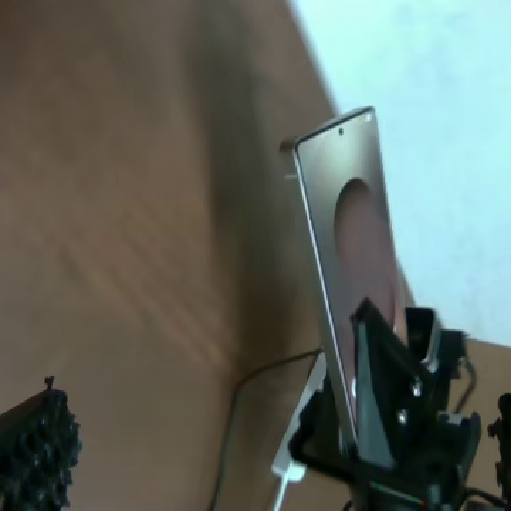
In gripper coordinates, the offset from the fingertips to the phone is 0.7 inches to the right, 0.4 inches up and 5.5 inches forward.
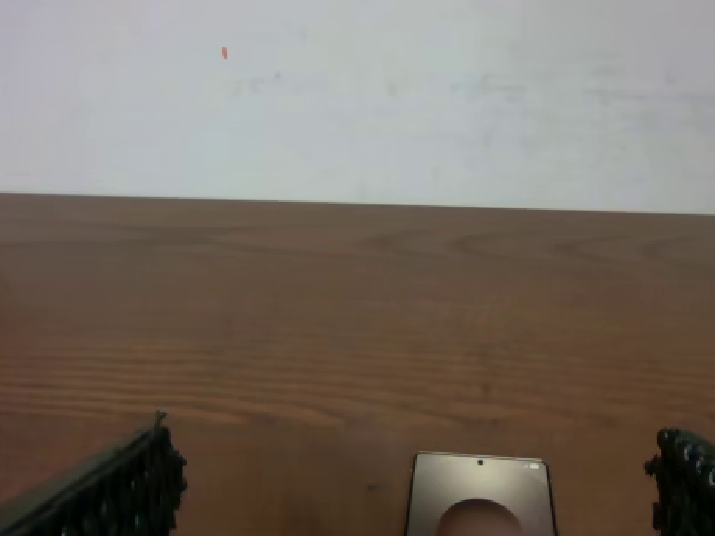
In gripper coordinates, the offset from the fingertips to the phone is 1.0 inches to the right, 6.1 inches down and 4.4 inches forward.
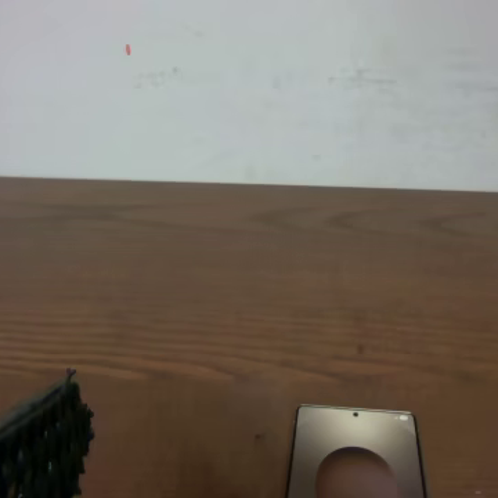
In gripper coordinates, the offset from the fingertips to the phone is 1.1 inches to the right, 6.1 inches down and 4.6 inches forward.
